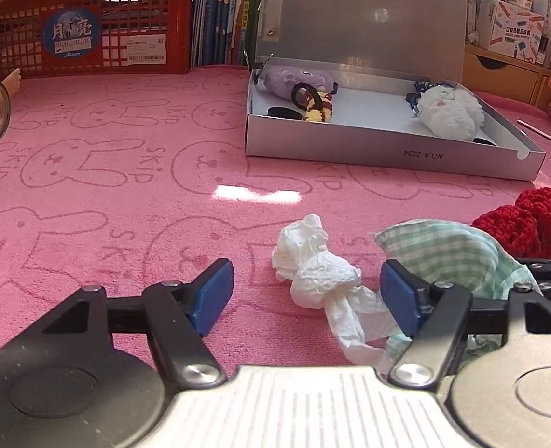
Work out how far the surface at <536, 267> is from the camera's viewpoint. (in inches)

5.4 inches

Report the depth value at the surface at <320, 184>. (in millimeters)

267 millimeters

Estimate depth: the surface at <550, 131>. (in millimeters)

461 millimeters

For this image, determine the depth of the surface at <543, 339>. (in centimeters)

6.1 centimeters

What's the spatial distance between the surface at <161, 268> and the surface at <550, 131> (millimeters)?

611 millimeters

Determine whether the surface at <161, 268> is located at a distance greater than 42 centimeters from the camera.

no

